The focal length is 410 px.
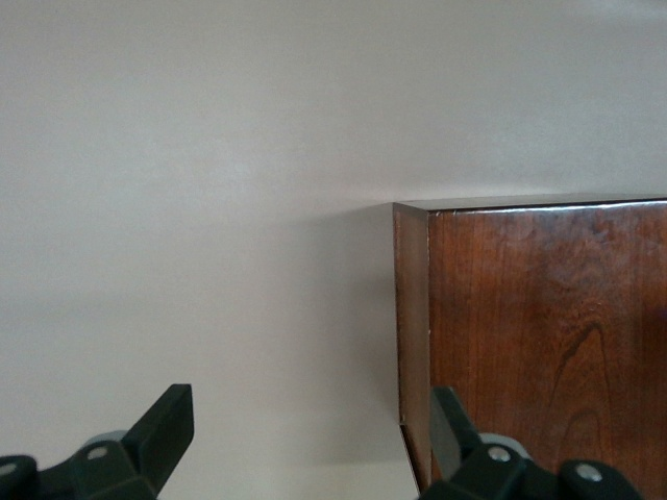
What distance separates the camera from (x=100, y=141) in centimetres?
55.4

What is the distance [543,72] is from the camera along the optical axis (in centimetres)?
54.3

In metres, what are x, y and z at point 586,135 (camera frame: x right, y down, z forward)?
(0.347, -0.165, 0.557)

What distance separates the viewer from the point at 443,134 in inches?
21.85

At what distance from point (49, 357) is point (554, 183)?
30.95 inches

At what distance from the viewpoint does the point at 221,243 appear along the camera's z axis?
0.58 m

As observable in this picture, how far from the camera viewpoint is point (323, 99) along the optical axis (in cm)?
54.7

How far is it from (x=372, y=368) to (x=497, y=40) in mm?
492

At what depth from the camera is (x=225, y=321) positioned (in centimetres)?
59.8

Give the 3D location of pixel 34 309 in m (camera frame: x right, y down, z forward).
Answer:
(-0.447, 0.082, 0.592)

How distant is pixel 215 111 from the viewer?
549mm

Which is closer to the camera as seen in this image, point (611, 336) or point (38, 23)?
point (611, 336)

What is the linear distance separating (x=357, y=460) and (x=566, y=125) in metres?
0.59

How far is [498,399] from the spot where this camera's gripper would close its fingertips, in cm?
29.3

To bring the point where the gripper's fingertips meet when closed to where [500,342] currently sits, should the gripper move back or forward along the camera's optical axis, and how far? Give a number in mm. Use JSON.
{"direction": "forward", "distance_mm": 217}

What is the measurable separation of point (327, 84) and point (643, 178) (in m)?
0.46

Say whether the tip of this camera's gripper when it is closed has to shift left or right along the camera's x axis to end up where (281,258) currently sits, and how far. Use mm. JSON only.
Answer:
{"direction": "left", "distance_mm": 69}

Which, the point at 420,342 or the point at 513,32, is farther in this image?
the point at 513,32

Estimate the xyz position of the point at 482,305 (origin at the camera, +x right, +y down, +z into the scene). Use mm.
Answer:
(135, 48, 376)

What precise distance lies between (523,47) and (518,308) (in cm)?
37.5

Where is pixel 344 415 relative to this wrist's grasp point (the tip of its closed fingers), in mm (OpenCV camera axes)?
(22, 187, 459)

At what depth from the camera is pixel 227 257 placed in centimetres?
58.2

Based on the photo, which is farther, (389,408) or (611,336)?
(389,408)

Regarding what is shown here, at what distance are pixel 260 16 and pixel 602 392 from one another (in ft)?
1.95

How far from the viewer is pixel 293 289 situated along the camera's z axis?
590 mm
